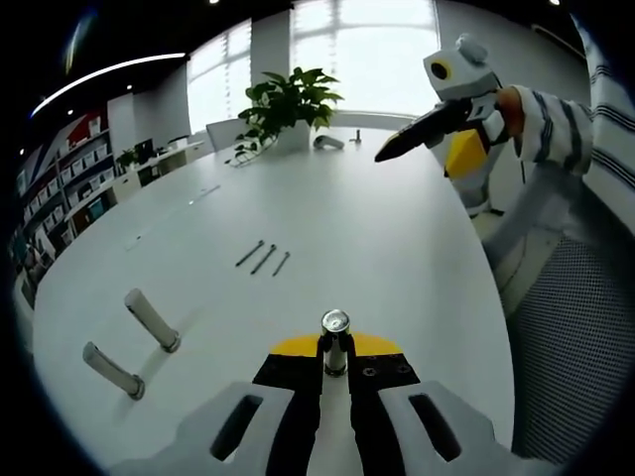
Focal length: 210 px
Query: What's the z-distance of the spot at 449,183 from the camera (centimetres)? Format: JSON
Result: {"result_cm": 45.8}
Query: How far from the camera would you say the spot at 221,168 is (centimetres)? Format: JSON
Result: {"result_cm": 65.1}
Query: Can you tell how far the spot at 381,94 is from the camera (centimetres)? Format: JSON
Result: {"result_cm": 186.6}
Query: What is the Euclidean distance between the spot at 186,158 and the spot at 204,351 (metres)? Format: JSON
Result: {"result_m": 3.175}
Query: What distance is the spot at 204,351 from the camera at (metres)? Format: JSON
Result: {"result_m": 0.139}
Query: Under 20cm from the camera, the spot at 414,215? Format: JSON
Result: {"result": false}
